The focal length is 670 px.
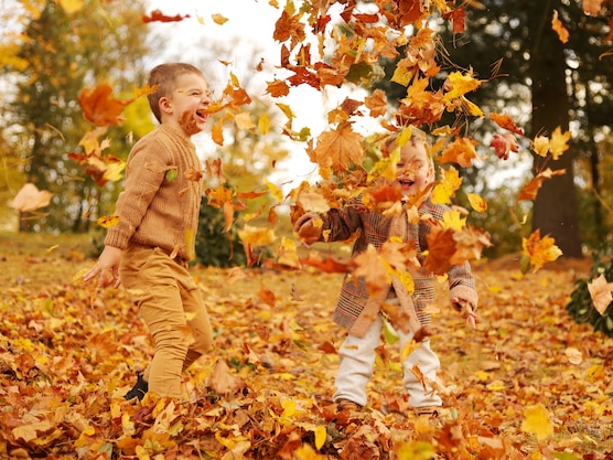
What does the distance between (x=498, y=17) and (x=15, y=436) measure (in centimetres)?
1089

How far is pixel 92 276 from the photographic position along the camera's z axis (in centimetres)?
280

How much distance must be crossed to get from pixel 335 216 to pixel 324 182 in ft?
1.02

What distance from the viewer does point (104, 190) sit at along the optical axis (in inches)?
847

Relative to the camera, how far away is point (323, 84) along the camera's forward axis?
2.74m

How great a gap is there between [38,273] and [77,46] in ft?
46.5

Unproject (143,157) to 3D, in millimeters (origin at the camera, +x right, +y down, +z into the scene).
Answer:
(-713, -319, 2963)

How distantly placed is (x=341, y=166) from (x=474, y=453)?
46.2 inches

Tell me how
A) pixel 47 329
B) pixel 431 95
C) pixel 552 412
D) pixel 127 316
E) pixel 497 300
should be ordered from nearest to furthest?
pixel 431 95 → pixel 552 412 → pixel 47 329 → pixel 127 316 → pixel 497 300

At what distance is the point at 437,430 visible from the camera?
7.83 feet

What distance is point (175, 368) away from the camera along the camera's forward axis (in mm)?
2886

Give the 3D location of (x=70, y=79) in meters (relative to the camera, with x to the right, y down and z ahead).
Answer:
(-6.68, -4.24, 19.12)

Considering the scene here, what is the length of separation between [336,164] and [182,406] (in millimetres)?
1133

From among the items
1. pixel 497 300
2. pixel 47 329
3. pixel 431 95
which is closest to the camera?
pixel 431 95

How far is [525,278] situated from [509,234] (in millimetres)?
8451

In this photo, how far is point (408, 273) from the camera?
2.43 metres

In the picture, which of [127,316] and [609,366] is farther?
[127,316]

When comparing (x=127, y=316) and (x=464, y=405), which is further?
(x=127, y=316)

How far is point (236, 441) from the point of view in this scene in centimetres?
241

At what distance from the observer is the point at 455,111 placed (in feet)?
10.7

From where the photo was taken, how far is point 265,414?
264 centimetres

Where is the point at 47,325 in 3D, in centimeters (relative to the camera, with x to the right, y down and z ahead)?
(-177, 66, 463)

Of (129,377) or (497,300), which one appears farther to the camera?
(497,300)
